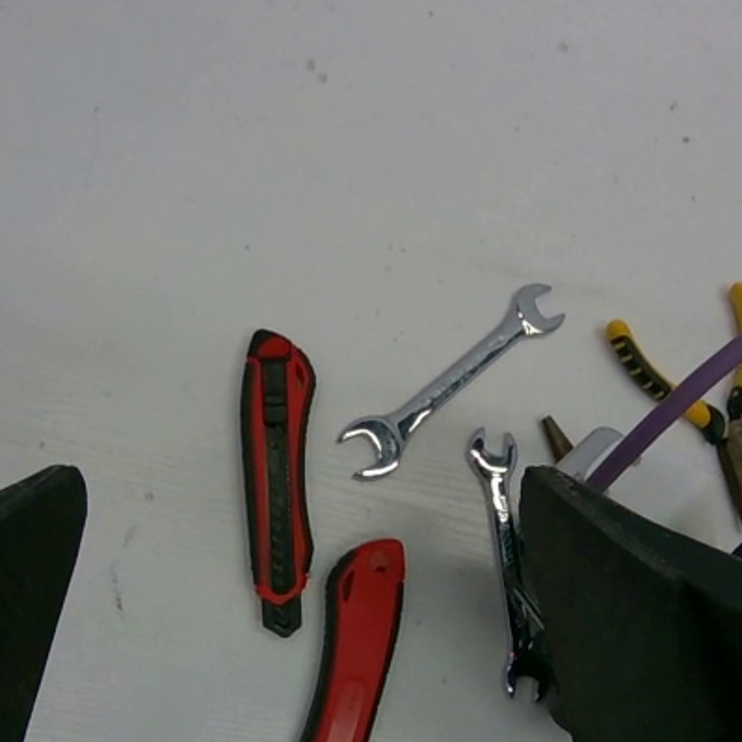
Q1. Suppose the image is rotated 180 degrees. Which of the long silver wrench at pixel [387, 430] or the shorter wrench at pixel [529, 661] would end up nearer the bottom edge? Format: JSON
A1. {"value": "the long silver wrench"}

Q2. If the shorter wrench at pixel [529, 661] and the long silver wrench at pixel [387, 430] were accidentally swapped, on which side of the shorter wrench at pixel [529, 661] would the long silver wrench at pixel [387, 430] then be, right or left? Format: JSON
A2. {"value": "right"}

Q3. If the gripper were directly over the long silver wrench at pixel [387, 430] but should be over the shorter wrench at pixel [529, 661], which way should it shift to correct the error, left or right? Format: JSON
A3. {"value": "right"}

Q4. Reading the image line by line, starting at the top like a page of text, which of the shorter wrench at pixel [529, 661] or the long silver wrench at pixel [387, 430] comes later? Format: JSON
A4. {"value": "the shorter wrench"}

